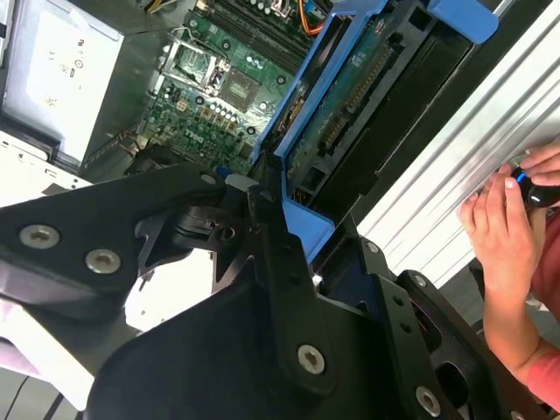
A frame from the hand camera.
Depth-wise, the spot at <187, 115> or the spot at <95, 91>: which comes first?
spot at <95, 91>

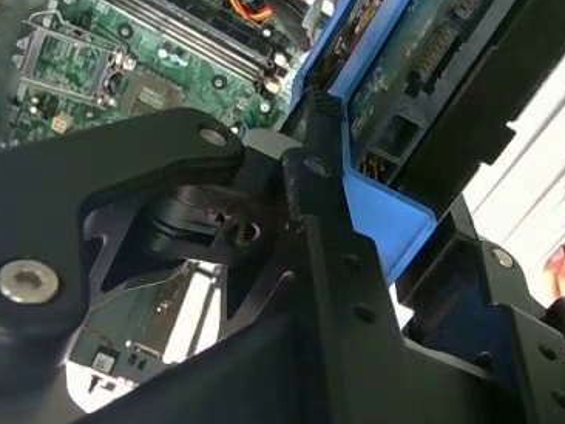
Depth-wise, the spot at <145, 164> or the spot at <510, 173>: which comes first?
spot at <145, 164>

